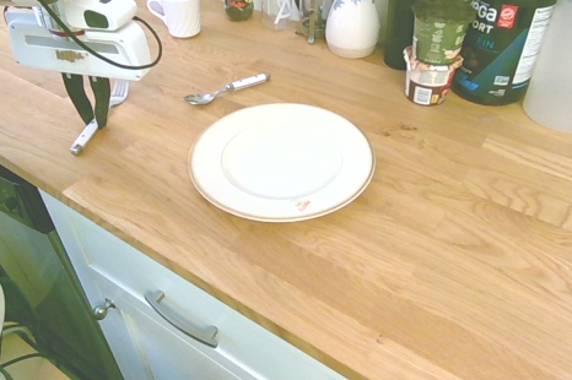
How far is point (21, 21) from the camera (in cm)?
66.0
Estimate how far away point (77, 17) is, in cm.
61.6
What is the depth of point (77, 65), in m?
0.681
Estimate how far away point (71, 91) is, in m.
0.719
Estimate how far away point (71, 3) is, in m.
0.608
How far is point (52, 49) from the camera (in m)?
0.675
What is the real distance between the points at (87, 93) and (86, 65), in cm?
7.2
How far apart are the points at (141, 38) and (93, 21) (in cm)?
6.7
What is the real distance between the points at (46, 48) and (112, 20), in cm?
13.3
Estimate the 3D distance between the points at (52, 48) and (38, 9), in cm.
7.2
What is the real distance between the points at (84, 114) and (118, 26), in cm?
18.4
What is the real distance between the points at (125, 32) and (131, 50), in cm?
2.5
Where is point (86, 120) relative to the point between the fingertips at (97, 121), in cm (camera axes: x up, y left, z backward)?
0.1, 1.2, 1.2
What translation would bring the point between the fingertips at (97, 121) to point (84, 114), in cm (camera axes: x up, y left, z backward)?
1.0, 1.4, 1.8
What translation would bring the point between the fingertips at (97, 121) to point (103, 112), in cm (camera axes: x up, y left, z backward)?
1.3, -2.0, 2.7
